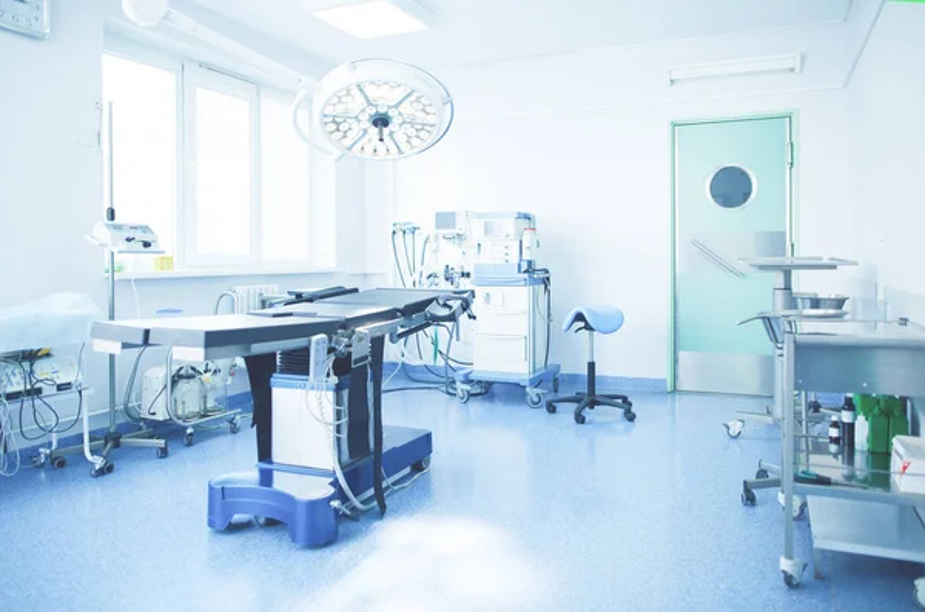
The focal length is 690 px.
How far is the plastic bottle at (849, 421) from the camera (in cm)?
259.0
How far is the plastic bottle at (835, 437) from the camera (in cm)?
261.9
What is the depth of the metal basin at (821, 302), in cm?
366.1
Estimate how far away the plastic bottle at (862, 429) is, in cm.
261.3
